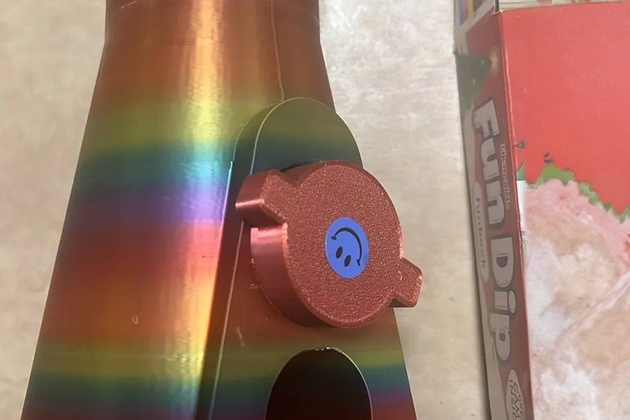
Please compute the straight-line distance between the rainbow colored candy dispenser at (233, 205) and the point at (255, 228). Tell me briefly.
They're about 13 mm apart.

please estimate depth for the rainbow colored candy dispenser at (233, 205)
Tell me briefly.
451 mm.

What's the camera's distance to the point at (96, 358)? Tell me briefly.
Around 448 mm.

